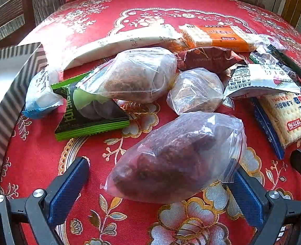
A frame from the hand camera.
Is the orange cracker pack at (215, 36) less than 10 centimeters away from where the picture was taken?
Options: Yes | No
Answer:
No
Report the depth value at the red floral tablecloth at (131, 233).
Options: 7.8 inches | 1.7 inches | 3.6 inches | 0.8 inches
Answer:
3.6 inches
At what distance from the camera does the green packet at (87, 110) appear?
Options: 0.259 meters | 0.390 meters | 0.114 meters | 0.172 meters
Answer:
0.114 meters
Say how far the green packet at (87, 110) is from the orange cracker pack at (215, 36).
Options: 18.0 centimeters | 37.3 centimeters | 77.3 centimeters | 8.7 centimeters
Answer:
18.0 centimeters
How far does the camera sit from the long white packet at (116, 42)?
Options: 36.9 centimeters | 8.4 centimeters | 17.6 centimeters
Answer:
17.6 centimeters
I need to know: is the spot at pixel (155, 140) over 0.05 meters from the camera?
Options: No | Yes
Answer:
Yes
